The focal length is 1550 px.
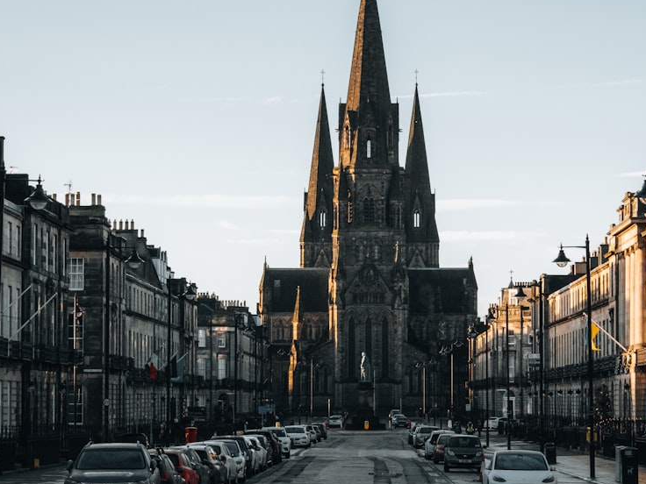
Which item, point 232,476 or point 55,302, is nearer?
point 232,476

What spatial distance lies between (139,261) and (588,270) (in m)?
17.0

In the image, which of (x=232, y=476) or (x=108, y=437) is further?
(x=108, y=437)

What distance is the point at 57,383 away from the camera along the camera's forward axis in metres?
77.6

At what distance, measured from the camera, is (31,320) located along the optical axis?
6829cm

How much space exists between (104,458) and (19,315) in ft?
132

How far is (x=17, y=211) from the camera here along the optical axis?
7122cm

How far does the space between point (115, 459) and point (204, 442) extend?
1750 centimetres

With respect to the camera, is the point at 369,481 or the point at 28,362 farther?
the point at 28,362

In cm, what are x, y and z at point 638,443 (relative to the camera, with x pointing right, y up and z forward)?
(1366, -872, 6669)

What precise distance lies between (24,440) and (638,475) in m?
24.9

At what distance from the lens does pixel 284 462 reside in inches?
2895

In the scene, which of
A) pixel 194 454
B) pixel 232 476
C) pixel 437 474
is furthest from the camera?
pixel 437 474

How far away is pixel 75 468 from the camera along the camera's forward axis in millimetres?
32538

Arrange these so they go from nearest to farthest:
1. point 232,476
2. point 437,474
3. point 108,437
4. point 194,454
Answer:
point 194,454, point 232,476, point 437,474, point 108,437

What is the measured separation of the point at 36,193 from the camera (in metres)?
43.8

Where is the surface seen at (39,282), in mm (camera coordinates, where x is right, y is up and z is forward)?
(-13598, -1962, 74820)

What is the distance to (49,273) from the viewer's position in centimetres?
7720

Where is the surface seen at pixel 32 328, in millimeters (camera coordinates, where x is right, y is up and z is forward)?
(-13713, -4089, 73627)

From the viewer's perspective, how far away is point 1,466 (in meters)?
57.7

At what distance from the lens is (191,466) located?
40.3m

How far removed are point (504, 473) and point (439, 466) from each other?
27.7 meters

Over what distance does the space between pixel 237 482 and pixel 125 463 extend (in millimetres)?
18732
